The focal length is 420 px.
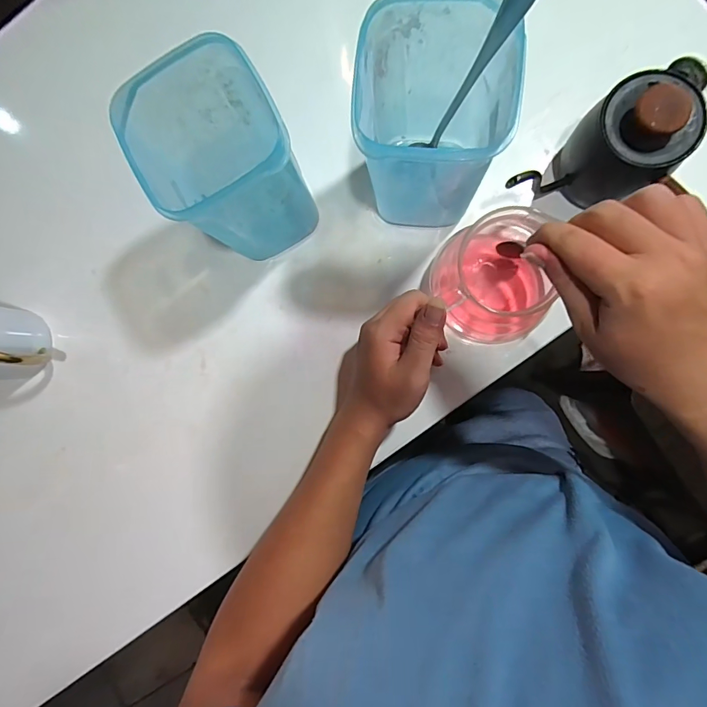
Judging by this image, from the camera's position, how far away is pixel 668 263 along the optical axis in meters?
0.21

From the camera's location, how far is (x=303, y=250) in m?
0.41

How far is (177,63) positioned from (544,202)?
31.6cm

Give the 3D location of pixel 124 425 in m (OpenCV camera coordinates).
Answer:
(-0.235, 0.074, 0.433)

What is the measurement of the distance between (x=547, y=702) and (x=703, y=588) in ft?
0.36

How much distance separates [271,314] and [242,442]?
0.416 feet

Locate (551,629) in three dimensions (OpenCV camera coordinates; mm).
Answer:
(91, 126, 193)

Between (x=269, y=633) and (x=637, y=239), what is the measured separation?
34.0 centimetres

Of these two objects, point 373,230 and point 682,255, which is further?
point 373,230

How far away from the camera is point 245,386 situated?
410mm

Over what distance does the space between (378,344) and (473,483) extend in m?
0.13

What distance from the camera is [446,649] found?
194mm

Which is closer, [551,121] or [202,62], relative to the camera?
[202,62]

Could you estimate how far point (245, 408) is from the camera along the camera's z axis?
1.344ft

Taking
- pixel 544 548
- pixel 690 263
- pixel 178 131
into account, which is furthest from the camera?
pixel 178 131

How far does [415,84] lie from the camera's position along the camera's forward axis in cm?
32.5

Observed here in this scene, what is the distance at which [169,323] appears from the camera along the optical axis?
1.371ft

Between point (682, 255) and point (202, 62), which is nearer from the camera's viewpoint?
point (682, 255)

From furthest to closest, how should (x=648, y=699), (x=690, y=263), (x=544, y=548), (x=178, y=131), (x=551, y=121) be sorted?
1. (x=551, y=121)
2. (x=178, y=131)
3. (x=544, y=548)
4. (x=690, y=263)
5. (x=648, y=699)

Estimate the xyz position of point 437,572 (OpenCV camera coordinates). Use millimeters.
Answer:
(49, 127, 245)

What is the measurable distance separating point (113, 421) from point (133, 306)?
12.1 centimetres

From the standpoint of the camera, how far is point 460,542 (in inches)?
10.65

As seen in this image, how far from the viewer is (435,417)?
393 mm
